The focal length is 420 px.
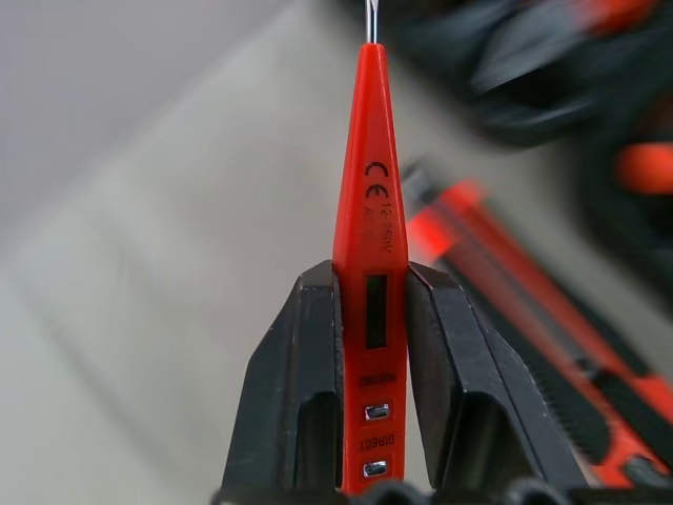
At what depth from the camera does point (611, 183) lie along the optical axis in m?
0.145

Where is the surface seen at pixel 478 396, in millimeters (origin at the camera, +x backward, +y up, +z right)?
(-61, -21, 21)

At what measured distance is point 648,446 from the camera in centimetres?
13.2

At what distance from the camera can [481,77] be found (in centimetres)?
15.4

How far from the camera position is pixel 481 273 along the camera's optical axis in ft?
0.486

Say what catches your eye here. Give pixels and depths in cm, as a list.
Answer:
- slim orange tester pen (369, 209): 8.6 cm

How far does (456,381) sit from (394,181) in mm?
43

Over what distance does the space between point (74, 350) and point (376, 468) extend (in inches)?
4.89

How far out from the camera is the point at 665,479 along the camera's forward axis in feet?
0.426

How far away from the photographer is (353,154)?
0.282 ft

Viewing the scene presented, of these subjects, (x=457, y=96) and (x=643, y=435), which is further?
(x=457, y=96)

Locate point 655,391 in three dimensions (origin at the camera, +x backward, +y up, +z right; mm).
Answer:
(-136, -46, 107)

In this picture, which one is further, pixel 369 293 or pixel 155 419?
pixel 155 419

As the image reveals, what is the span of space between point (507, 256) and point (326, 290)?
0.308 feet

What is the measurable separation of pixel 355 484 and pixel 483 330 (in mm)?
52

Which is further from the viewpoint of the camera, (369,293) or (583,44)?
(583,44)

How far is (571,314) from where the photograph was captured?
14.4cm

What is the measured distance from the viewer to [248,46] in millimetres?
177
